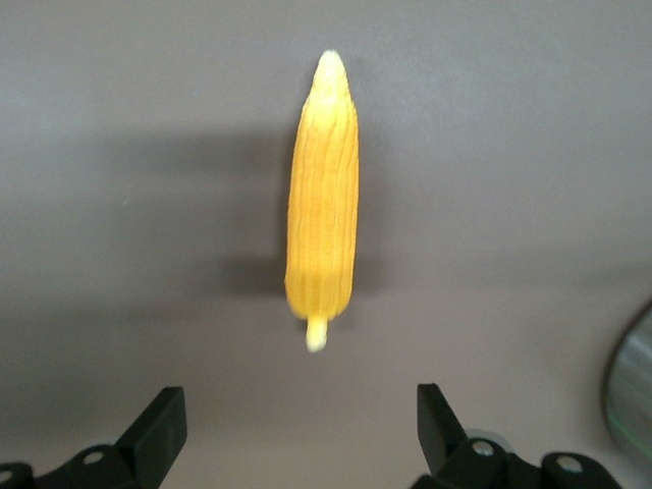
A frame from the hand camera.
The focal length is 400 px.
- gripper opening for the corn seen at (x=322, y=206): 0.045 m.
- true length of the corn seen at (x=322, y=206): 0.210 m.
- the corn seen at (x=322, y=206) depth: 0.255 m.
